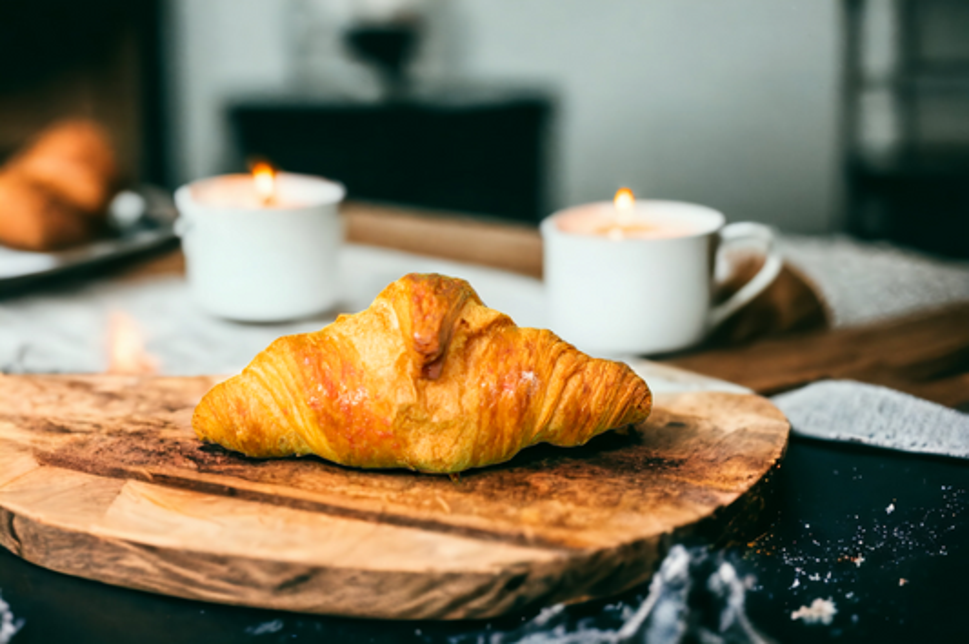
If I drew a straight line from the mug handle at (759, 279) to the croissant at (419, 388), how long would it be in inches? Leave out the unit.
8.6
If I drew a straight line from the white ceramic cup at (644, 277) to pixel (909, 439), how long would it be in inches? Leave out the unit.
5.1
If I drew a straight line from pixel (466, 244) to pixel (426, 455), how long would it be in inches? Leave out the unit.
13.1
Say whether the croissant at (419, 388) sits closer to the lens than the mug handle does.
yes
How far from the camera would you say the white ceramic cup at (644, 277) is in inches? Leave out the unit.
23.3
